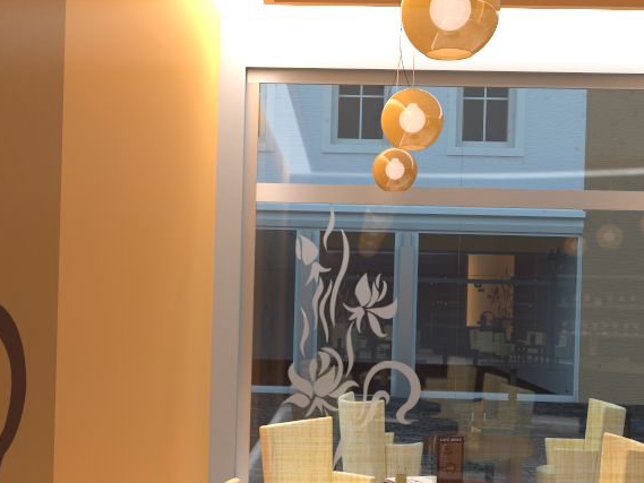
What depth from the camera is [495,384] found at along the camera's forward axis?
750 centimetres

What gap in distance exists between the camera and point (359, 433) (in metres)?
7.50

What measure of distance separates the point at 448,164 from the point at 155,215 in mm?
3015

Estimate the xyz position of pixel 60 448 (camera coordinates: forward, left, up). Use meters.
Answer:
(3.55, 0.94, -0.74)

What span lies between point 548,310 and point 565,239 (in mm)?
547

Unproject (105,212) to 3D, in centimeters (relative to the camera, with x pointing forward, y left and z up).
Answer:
(418, 90, 12)

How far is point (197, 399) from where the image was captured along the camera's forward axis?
683 centimetres

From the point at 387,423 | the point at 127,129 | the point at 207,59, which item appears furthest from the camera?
the point at 387,423

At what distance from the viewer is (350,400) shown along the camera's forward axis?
7.52m

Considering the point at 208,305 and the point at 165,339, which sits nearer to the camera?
the point at 165,339

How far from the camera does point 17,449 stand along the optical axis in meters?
3.08

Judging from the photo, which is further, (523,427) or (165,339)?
(523,427)

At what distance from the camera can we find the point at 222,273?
7518 millimetres

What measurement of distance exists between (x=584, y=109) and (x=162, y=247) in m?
3.70

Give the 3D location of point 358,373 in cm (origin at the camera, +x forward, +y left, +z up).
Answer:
(753, -27, -100)

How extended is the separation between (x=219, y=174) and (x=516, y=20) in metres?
2.48

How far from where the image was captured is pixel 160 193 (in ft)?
17.6

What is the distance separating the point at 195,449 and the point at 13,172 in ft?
13.4

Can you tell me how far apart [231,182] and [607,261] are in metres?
2.87

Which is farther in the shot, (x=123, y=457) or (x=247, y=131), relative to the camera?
(x=247, y=131)

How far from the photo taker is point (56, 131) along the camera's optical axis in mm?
3462

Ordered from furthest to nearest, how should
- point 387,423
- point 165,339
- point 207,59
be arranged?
point 387,423 > point 207,59 > point 165,339

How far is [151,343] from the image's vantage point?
17.0 feet
